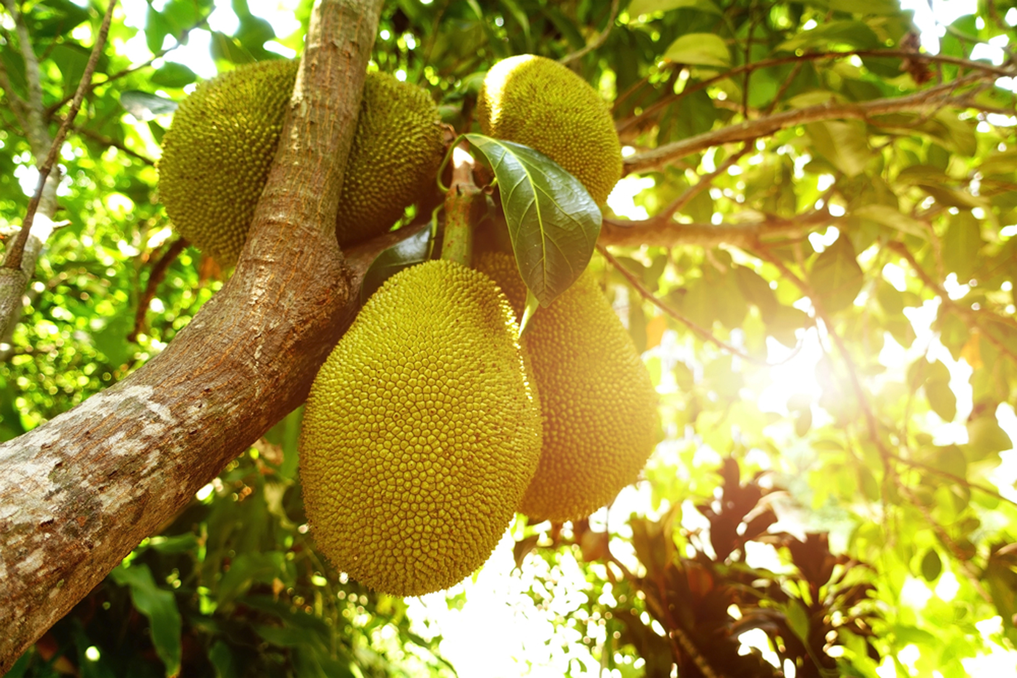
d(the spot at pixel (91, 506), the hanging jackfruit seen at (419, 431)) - 25.6 cm
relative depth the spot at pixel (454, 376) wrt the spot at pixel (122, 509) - 17.2 cm
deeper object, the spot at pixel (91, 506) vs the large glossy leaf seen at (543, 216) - The large glossy leaf seen at (543, 216)
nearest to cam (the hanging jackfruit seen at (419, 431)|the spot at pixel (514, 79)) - The hanging jackfruit seen at (419, 431)
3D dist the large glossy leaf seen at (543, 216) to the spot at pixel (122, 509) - 45.0 cm
